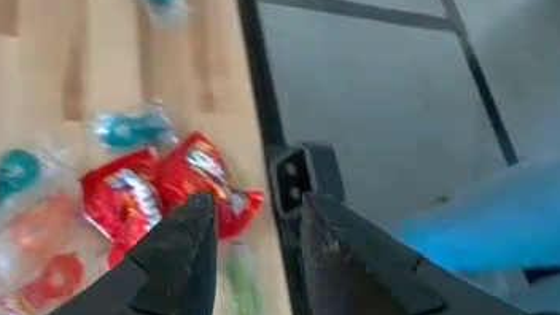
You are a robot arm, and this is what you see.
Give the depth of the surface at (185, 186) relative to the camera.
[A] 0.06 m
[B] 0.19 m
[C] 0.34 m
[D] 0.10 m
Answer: C
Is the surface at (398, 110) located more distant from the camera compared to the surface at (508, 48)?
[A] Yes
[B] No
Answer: B
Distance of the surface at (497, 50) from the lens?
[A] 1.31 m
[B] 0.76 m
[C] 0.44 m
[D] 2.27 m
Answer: D
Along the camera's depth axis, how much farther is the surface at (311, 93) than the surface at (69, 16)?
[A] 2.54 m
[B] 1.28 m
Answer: B
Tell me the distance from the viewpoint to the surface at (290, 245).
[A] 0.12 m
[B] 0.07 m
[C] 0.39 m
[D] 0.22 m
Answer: C
